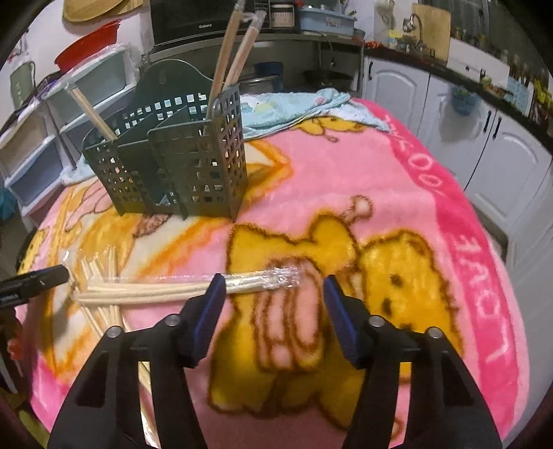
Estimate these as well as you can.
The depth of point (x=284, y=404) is 102 mm.
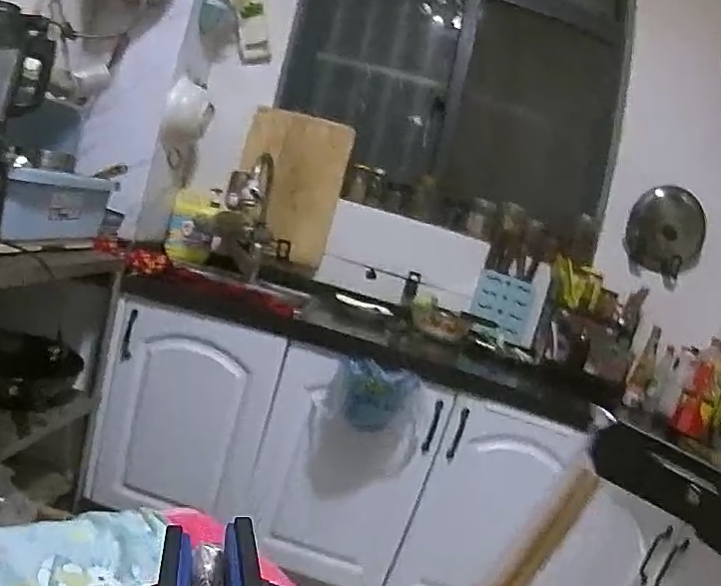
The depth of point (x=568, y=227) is 1977 mm.
